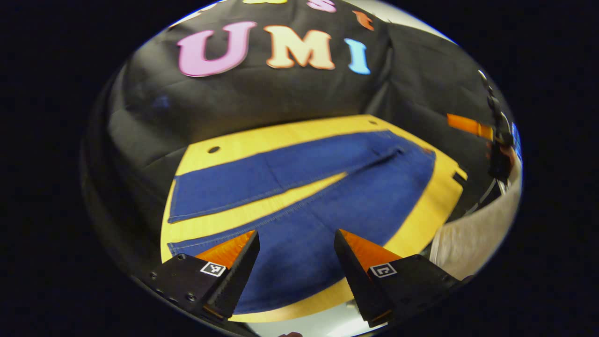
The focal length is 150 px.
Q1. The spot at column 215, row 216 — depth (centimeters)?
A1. Looks like 27.5 cm.

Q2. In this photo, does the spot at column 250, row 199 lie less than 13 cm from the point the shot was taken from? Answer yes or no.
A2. no

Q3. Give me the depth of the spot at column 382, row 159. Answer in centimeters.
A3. Depth: 41.8 cm.

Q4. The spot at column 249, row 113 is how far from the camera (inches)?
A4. Estimated at 23.0 in.

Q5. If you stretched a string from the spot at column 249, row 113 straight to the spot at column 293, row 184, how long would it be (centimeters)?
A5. ~44.2 cm

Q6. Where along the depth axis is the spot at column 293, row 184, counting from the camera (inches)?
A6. 14.0 in or so.

